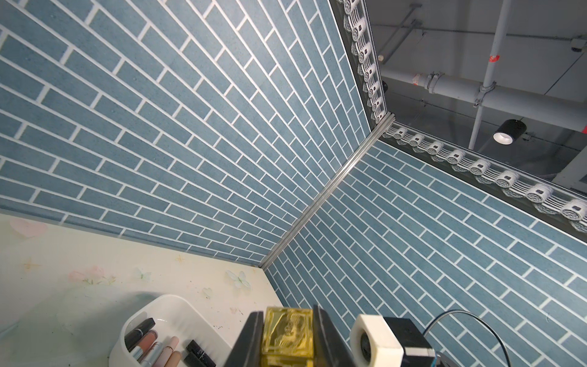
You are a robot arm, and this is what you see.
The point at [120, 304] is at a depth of 43.1 centimeters.
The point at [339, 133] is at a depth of 84.0 centimeters.
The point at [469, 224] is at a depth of 66.4 centimeters.
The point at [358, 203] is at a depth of 88.4 centimeters.
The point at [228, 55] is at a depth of 48.6 centimeters.
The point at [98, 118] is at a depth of 42.3 centimeters.
